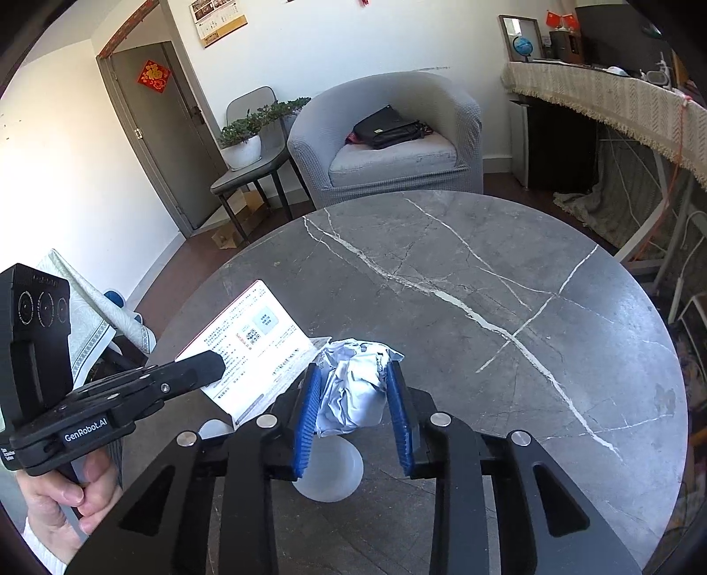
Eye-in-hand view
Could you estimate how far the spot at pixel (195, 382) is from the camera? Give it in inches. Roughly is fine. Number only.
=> 5
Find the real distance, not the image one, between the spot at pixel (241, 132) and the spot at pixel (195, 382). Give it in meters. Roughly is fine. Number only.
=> 1.25
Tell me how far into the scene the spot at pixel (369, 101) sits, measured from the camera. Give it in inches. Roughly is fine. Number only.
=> 43
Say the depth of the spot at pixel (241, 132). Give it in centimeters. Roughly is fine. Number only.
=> 99
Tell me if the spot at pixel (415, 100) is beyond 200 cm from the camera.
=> No.
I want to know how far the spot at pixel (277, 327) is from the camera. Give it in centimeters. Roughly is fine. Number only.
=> 17
